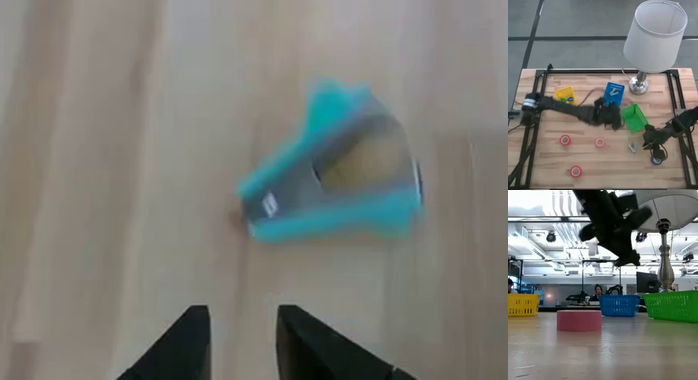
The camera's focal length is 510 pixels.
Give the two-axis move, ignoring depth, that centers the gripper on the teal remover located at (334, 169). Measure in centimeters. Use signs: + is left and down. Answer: -3.2, -2.0
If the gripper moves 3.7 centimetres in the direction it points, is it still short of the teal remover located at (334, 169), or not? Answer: yes
